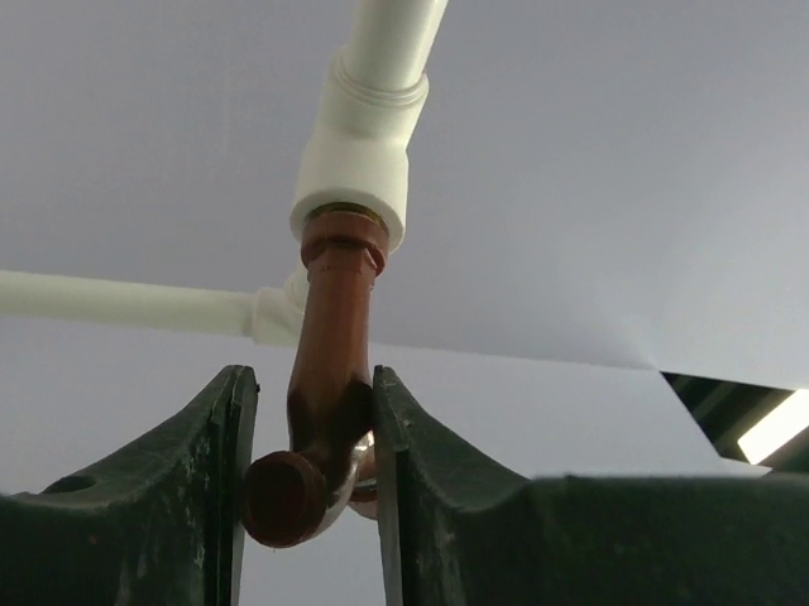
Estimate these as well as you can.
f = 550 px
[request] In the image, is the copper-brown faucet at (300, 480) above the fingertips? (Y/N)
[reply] N.
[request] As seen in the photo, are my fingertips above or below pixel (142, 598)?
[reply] Above.
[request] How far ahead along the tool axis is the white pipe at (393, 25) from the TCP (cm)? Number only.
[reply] 8.6
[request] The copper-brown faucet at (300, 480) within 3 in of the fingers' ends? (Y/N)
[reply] Y.
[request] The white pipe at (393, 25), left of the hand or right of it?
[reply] right
